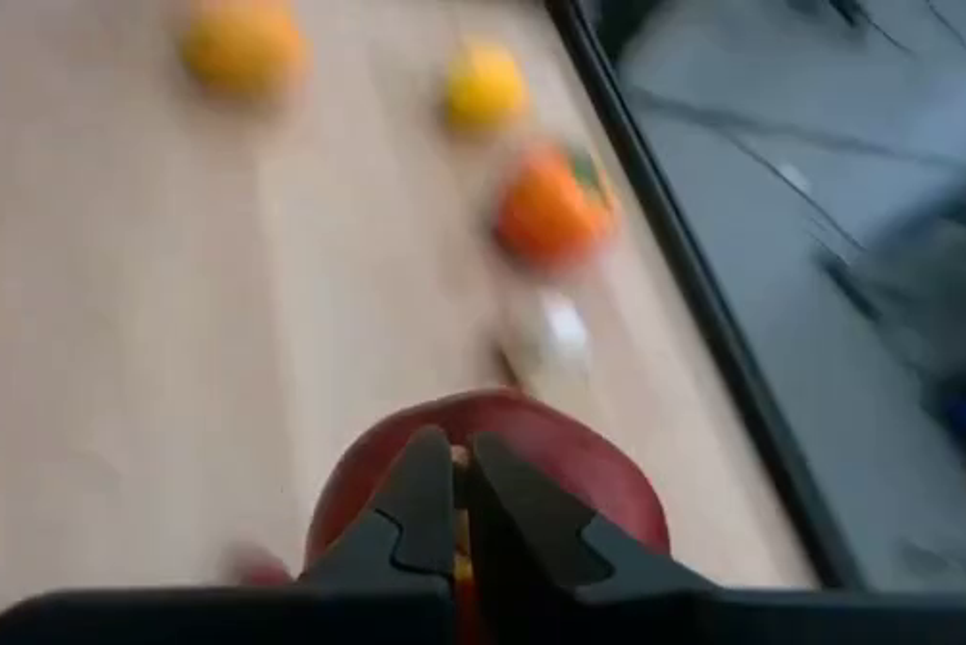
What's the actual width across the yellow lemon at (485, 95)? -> approx. 5.6 centimetres
